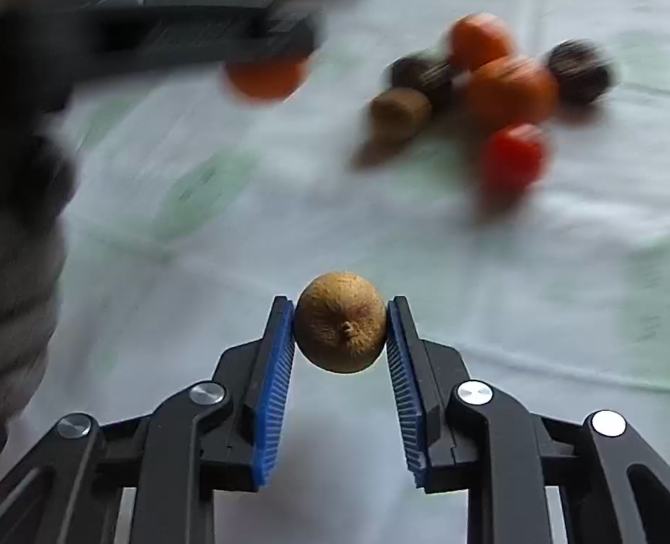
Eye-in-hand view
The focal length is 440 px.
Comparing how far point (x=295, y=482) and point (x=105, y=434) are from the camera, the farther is point (x=295, y=482).
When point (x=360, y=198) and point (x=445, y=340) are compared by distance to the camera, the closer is point (x=445, y=340).
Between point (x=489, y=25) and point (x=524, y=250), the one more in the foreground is point (x=524, y=250).
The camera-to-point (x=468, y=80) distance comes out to 19.7 centimeters.
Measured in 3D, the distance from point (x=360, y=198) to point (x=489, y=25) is 12.1 centimeters.
